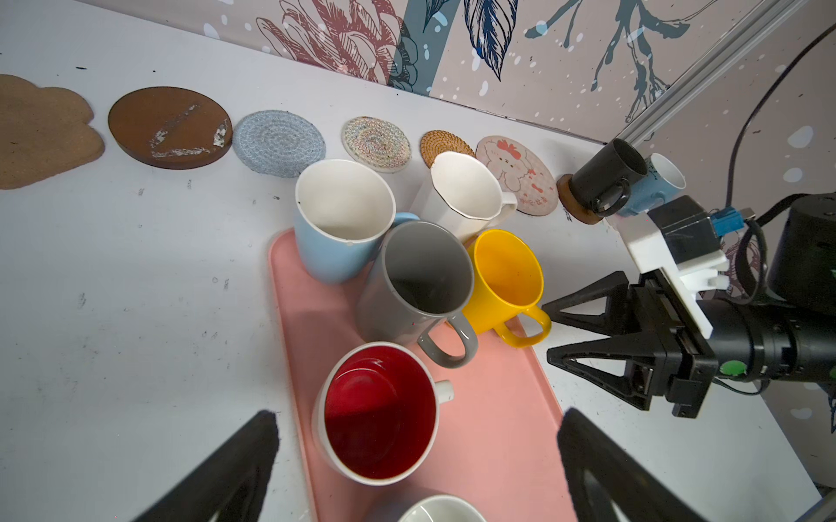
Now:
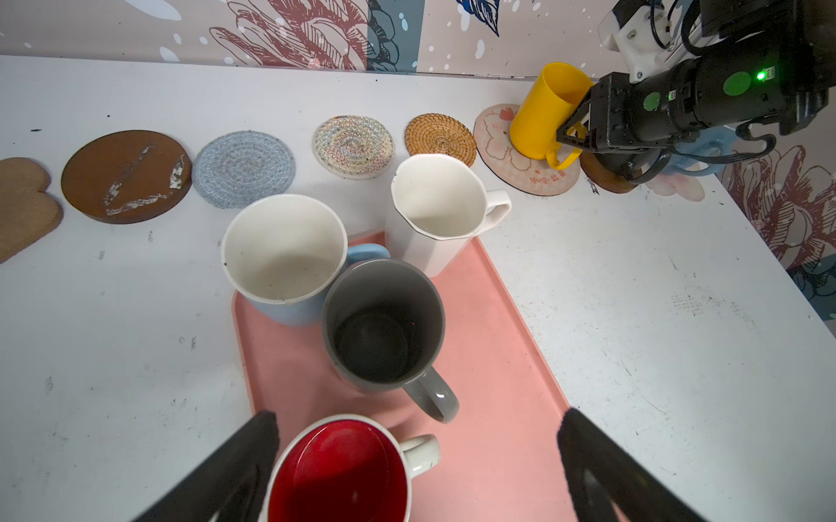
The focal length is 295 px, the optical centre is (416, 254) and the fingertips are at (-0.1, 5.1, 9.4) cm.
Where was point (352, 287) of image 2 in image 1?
[397, 243]
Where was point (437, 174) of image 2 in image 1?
[466, 167]
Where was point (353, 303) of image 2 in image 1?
[398, 259]
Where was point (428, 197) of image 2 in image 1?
[459, 183]
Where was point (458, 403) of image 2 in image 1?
[476, 348]
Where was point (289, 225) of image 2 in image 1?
[340, 188]
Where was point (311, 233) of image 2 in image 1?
[354, 201]
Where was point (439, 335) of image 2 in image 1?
[471, 287]
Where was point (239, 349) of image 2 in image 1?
[270, 295]
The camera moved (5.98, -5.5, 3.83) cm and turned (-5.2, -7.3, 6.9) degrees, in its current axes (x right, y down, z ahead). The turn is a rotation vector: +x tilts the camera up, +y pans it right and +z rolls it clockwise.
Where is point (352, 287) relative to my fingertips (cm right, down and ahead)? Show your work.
Same point in image 1: (397, 243)
Lens distortion: small
Corrected for the turn = (397, 243) rotated by (5.2, 7.3, -6.9) degrees = (432, 216)
Parallax in x = 432 − 352 = 80 px
Pixels from centre = 432 − 416 = 16 px
Depth = (focal length × move right − pixels from centre × move ahead) / parallax = (295 × 5.98 − 16 × 3.83) / 80 = (1764.1 − 61.28) / 80 = 1702.82 / 80 = 21.3 cm
Right of the camera ≈ -4.6 cm
Down from the camera ≈ 2.2 cm
Offset = (right, down, depth) − fingertips = (-4.6, 2.2, 21.3) − (-0.1, 5.1, 9.4) = (-4.5, -2.9, 11.9) cm
If I closed now, would that point be between the fingertips? no
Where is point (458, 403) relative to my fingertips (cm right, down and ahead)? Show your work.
Same point in image 1: (476, 348)
Lens distortion: small
Corrected for the turn = (476, 348) rotated by (5.2, 7.3, -6.9) degrees = (524, 312)
Parallax in y = 312 − 403 = -91 px
Pixels from centre = 312 − 254 = 58 px
Depth = (focal length × move down − pixels from centre × move ahead) / parallax = (295 × (-5.5) − 58 × 3.83) / (-91) = (-1622.5 − 222.14) / (-91) = -1844.64 / (-91) = 20.3 cm
Right of the camera ≈ 2.9 cm
Down from the camera ≈ 9.6 cm
Offset = (right, down, depth) − fingertips = (2.9, 9.6, 20.3) − (-0.1, 5.1, 9.4) = (3.0, 4.5, 10.9) cm
If I closed now, would that point be between the fingertips? no
